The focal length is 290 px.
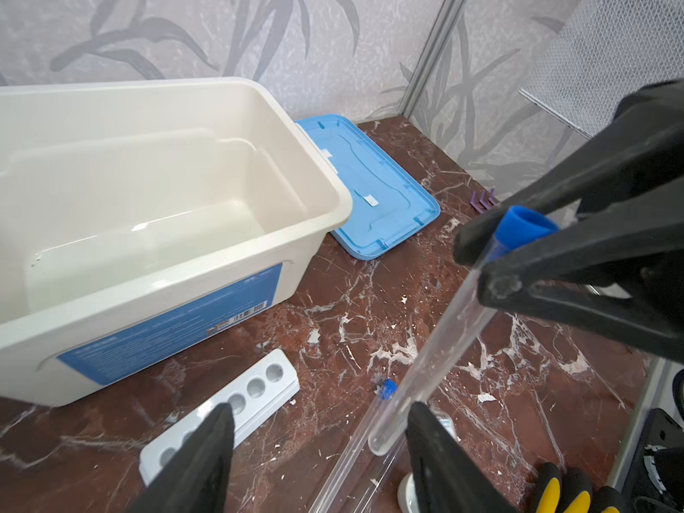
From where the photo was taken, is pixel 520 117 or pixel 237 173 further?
pixel 520 117

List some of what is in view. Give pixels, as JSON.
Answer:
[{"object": "clear test tube", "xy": [436, 355]}]

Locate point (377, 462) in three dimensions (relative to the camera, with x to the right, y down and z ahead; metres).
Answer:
(0.037, 0.209, 0.317)

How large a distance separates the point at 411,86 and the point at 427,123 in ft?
0.336

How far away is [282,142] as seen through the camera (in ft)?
1.091

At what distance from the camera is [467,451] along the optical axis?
0.355 m

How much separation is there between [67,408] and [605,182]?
0.418 meters

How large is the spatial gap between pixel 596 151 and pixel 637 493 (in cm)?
48.8

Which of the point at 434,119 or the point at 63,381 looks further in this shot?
the point at 434,119

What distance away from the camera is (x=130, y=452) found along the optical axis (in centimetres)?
25.5

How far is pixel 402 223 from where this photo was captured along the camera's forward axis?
54.7cm

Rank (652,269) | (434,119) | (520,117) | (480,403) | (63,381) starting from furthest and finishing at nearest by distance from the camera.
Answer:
(434,119) > (520,117) > (480,403) > (63,381) > (652,269)

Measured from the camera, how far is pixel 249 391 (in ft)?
0.913

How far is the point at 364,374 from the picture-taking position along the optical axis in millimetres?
368

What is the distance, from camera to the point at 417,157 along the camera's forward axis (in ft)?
2.318

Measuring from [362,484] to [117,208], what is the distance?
41.7 centimetres

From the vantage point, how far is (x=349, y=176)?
0.576 metres

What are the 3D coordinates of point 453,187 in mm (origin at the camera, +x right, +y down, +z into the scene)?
(250, -146, 676)
